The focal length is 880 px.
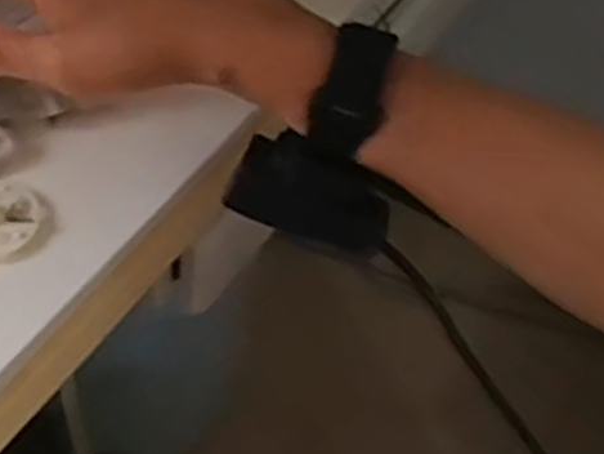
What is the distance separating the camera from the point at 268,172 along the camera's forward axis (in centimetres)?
38.4

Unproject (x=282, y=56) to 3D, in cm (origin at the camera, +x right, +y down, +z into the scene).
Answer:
(-0.8, -6.9, 35.4)

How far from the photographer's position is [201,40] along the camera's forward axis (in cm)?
34.7

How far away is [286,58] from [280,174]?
5.3 cm

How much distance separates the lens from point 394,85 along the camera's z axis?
36.8cm

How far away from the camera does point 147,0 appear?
34.1cm

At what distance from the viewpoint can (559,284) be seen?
0.406 m

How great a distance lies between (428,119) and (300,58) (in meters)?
0.057

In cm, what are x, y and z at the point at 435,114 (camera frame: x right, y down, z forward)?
(5.3, -4.6, 36.7)

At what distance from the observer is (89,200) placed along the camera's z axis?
0.473 metres

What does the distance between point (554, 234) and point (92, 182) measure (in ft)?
0.763

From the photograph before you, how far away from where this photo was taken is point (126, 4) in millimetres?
340

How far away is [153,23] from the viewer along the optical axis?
0.343 metres

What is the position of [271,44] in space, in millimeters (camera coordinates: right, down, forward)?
(-13, -74, 354)

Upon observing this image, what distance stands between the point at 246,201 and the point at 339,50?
3.07 inches

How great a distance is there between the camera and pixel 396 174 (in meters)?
0.384

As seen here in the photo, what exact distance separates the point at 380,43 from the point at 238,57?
70 millimetres
